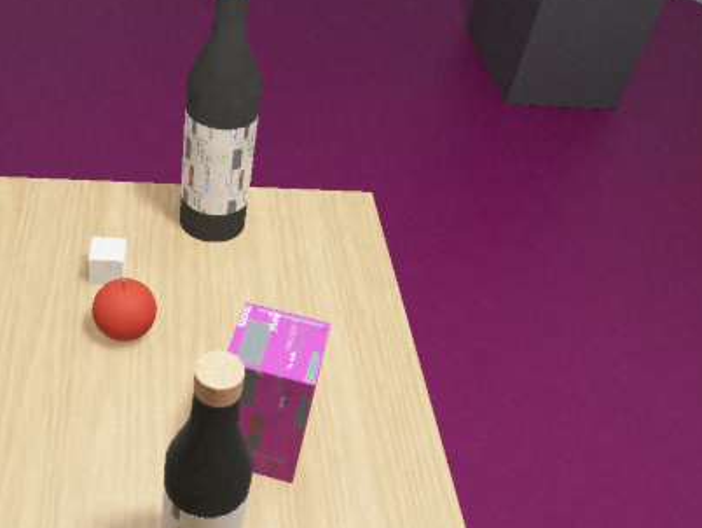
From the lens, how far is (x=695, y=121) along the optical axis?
264.9 cm

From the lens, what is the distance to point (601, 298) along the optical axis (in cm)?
194.3

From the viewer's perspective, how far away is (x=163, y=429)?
726mm

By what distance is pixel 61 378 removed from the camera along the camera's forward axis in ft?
2.444

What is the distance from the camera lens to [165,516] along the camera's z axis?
1.876 feet

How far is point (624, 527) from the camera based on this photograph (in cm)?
149.3

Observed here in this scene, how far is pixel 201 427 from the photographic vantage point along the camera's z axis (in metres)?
0.506

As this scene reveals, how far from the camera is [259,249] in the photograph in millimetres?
930

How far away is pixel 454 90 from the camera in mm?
2556
